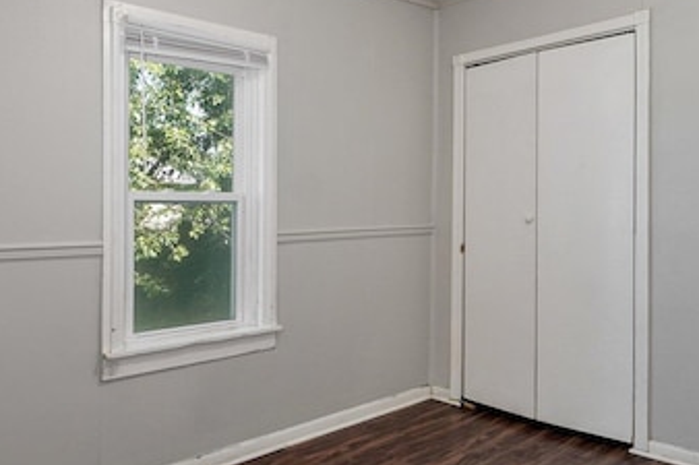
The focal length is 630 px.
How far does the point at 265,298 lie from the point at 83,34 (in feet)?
4.97

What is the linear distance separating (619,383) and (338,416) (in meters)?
1.47

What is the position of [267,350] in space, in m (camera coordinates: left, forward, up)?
(0.43, 3.20, -0.61)

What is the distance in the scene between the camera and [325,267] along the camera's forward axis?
3.52m

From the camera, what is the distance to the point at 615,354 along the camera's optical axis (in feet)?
11.4

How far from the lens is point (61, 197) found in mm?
2412

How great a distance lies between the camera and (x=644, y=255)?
11.1 ft

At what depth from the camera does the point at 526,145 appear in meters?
3.80

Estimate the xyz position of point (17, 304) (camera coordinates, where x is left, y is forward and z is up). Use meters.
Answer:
(1.30, 2.29, -0.28)

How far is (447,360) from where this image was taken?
4.16 m

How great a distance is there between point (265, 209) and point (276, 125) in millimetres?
438

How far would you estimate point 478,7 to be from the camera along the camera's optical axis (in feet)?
13.2

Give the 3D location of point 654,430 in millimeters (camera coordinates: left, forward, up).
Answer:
(-1492, 3364, -996)

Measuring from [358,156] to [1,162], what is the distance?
6.58 feet

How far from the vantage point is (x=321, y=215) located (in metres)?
3.48

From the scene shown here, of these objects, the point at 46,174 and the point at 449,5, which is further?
the point at 449,5

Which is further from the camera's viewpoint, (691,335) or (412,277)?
(412,277)

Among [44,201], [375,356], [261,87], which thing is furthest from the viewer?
[375,356]

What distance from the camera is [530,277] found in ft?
12.4

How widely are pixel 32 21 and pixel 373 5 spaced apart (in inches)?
81.0

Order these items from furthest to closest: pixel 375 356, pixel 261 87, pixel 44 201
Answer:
1. pixel 375 356
2. pixel 261 87
3. pixel 44 201

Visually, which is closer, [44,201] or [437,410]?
[44,201]

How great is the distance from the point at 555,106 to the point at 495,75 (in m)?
0.44
